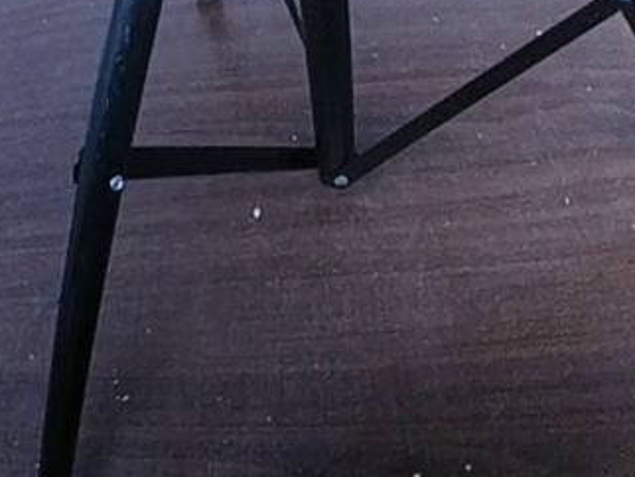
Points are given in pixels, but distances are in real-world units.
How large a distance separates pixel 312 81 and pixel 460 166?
10.8 cm

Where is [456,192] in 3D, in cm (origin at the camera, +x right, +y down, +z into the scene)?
(7.1, -2.4, 33.7)

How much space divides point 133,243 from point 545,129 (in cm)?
23.3

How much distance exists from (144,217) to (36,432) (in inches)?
4.87

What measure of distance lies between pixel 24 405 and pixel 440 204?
8.80 inches

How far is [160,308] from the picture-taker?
1.007ft

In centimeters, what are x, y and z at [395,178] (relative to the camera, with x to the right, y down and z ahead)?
(4.0, -3.1, 34.4)

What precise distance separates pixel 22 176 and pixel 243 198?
5.30 inches

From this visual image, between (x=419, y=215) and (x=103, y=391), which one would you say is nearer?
(x=103, y=391)

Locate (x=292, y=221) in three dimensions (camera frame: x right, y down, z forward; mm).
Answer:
(-12, -8, 331)

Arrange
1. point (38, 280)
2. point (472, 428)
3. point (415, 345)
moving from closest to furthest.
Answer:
point (472, 428), point (415, 345), point (38, 280)

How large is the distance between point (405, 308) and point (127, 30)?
18.5 cm

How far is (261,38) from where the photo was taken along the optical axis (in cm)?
41.7

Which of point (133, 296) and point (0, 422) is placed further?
point (133, 296)

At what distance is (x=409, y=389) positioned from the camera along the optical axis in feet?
0.91

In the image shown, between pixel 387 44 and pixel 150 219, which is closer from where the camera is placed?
pixel 150 219

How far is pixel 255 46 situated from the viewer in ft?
1.35

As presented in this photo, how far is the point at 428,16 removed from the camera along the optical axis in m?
0.42

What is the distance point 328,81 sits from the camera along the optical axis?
272 millimetres

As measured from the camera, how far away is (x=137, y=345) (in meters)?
0.30

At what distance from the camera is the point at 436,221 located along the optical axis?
0.33 metres

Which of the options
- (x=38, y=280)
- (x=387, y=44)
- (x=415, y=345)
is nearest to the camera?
(x=415, y=345)

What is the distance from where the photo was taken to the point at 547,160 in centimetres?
34.7
